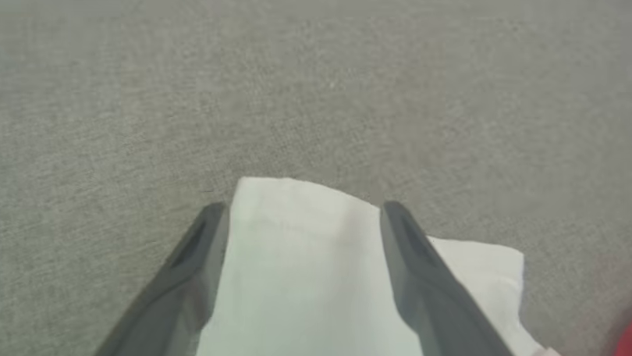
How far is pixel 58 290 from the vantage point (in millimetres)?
140

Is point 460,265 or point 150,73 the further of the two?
point 150,73

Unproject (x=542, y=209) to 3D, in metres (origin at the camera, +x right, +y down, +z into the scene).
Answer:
(0.110, 0.015, 0.184)

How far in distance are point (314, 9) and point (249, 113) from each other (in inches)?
3.19

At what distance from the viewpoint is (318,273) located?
0.498ft

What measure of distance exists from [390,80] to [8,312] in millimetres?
193

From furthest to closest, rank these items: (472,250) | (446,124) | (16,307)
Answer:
(446,124), (472,250), (16,307)

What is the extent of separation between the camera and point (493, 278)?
6.33 inches

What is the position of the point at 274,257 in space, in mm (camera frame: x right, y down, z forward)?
(-17, 32, 154)

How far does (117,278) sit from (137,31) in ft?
0.42

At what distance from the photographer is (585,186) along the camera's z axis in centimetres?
19.3

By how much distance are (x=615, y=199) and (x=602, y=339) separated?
7.3cm

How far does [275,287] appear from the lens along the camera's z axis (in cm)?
15.0

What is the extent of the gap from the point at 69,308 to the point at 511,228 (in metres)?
0.19

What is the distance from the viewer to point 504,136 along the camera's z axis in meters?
0.20

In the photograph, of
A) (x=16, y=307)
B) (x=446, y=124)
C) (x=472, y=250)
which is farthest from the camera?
(x=446, y=124)

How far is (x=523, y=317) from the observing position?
16.2 centimetres

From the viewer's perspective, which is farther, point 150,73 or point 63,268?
point 150,73

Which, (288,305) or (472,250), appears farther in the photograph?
(472,250)

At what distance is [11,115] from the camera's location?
16.8 cm

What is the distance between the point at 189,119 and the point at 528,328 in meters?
0.18

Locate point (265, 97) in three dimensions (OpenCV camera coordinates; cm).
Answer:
(-2.5, -4.0, 18.7)

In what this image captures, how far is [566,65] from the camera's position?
0.23 m
